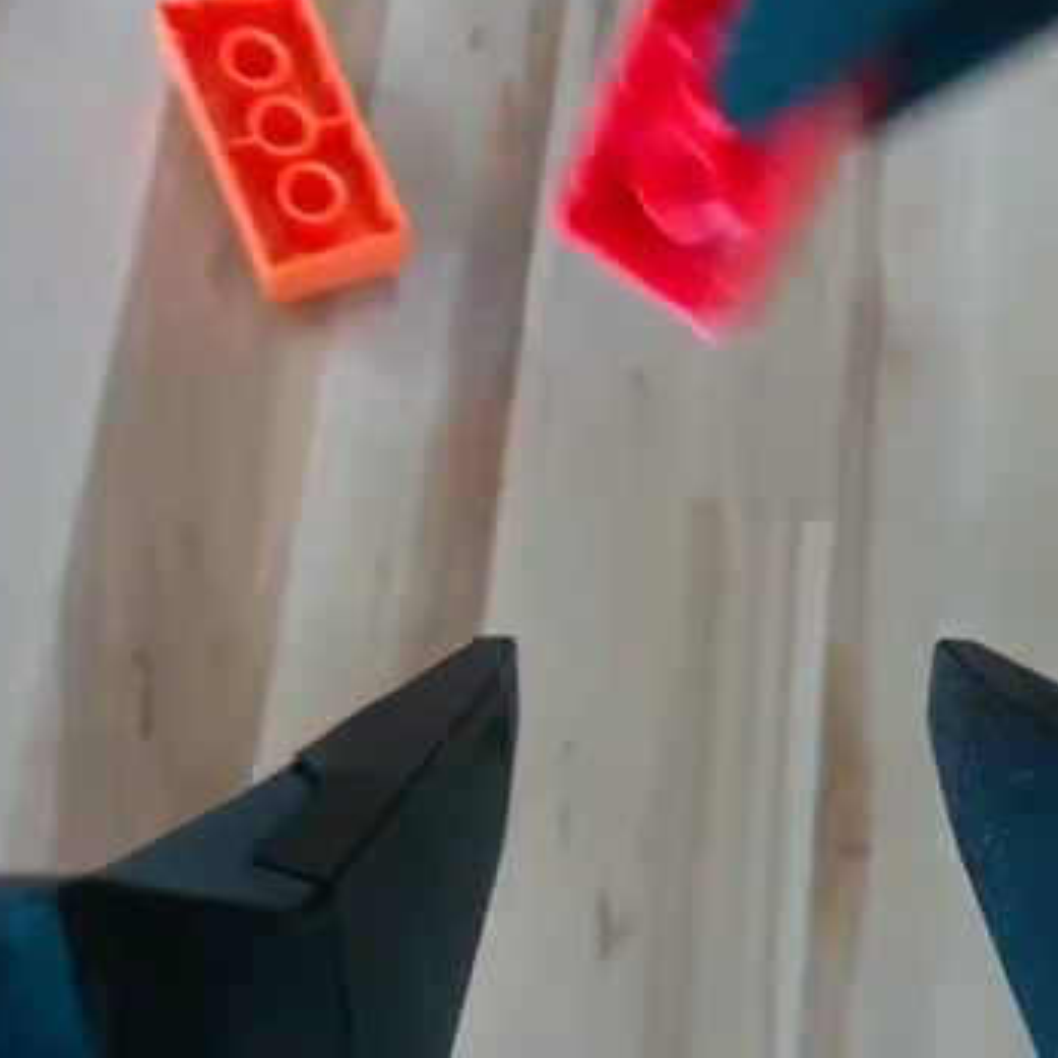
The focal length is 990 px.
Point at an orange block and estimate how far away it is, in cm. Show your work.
Location: (254, 65)
Edge pixels: (215, 162), (353, 104)
Size in the image = √((353 − 215)² + (162 − 104)²) = 150 px
Physical size ≈ 3.2 cm
Depth = focal length × physical size / size in the image = 990 × 3.2 / 150 = 21.1 cm
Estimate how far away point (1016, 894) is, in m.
0.088
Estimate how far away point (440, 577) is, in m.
0.229
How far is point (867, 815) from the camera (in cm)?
25.4
